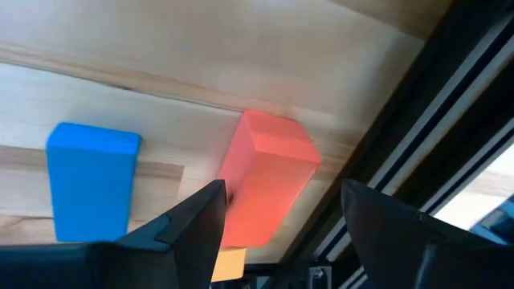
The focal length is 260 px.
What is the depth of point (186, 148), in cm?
11.7
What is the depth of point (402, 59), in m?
0.112
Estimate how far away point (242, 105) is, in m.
0.109
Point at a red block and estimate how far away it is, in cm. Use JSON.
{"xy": [265, 177], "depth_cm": 10.2}
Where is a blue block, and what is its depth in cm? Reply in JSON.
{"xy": [91, 181], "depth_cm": 10.0}
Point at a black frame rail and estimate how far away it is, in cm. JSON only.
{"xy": [418, 144], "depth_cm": 12.4}
